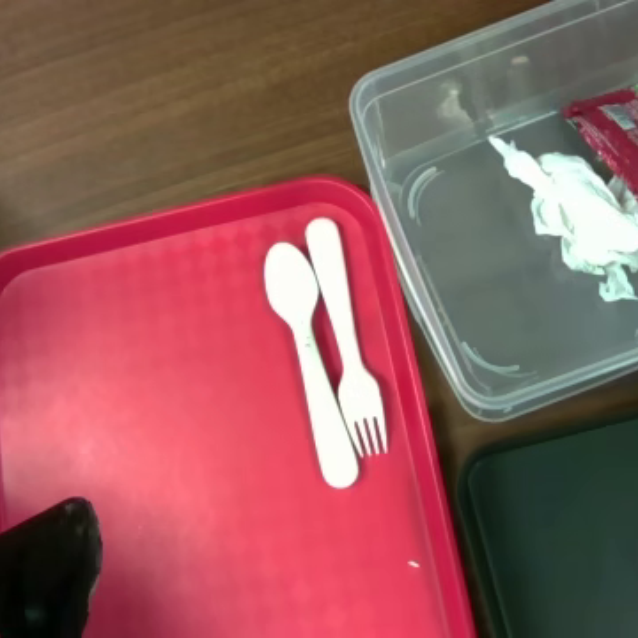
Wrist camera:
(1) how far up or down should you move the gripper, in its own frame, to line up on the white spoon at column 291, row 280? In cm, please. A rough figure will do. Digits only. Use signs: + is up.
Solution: -7
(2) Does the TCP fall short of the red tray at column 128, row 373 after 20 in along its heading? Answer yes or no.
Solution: No
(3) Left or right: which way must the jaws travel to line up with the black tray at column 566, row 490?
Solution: right
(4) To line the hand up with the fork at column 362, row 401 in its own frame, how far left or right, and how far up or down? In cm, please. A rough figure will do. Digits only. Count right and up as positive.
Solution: -1, -13
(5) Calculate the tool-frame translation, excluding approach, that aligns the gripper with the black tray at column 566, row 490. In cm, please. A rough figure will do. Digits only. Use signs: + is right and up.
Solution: +11, -17
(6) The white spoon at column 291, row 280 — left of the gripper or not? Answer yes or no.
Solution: Yes
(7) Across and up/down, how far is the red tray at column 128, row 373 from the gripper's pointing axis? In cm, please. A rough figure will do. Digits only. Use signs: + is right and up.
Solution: -17, -12
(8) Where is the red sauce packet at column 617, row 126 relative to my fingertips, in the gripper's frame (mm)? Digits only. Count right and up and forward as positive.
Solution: +151, +31, +307
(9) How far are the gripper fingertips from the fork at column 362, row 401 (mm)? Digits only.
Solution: 268
